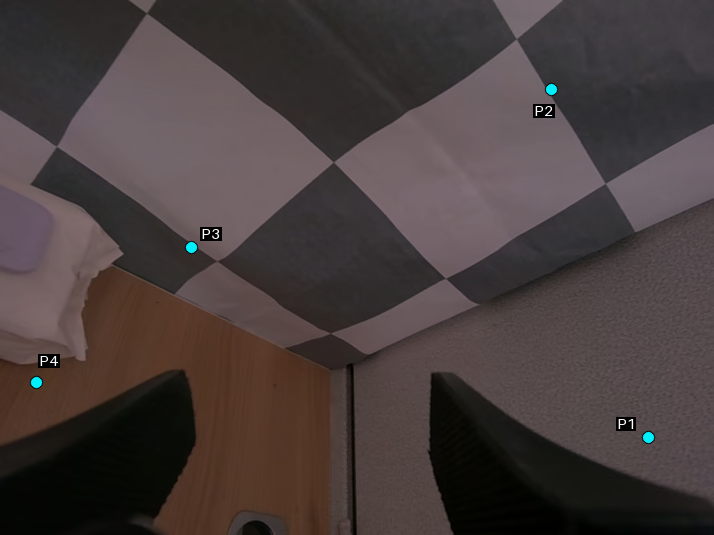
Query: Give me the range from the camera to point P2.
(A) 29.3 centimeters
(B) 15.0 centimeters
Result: A
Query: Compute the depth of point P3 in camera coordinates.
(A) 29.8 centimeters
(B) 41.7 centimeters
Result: B
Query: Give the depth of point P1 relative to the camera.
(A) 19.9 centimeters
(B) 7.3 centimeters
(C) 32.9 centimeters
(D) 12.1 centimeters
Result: C
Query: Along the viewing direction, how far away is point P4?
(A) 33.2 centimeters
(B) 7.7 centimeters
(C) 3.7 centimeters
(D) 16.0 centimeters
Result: A
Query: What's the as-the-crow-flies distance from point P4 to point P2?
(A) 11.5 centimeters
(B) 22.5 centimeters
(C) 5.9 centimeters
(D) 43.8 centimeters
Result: D
